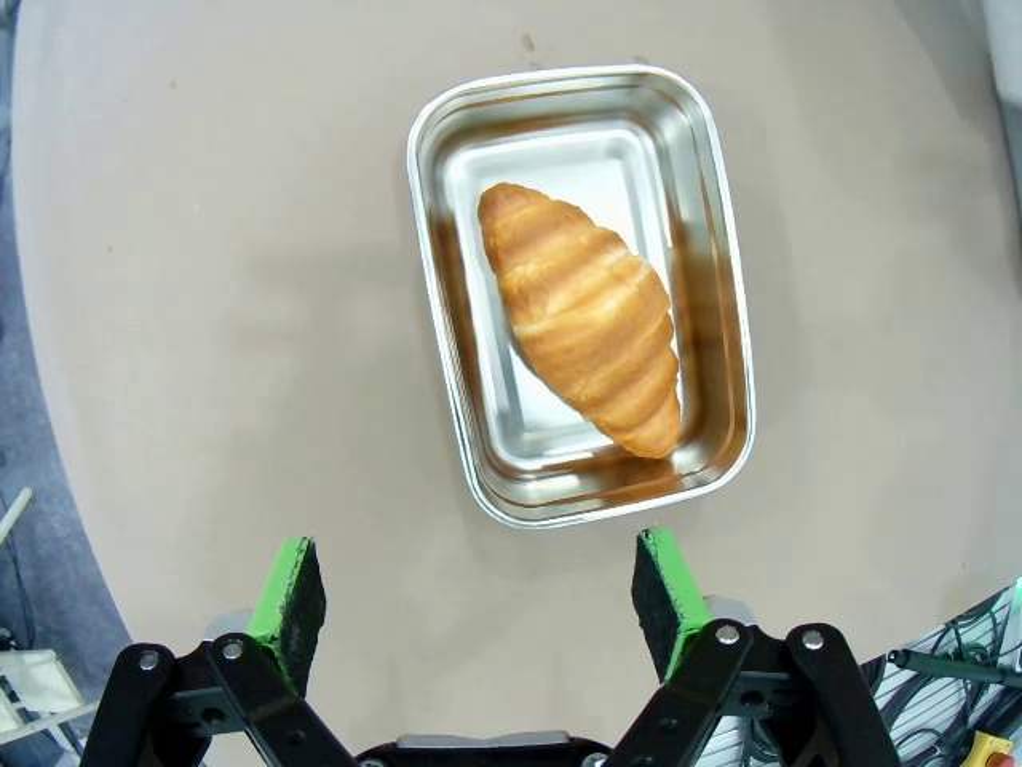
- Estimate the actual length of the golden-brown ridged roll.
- Roughly 14.7 cm at its longest.
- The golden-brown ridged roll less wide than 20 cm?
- Yep.
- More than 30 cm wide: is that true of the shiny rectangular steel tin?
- Nope.
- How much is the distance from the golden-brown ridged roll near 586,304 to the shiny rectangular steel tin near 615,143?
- approx 9.0 cm
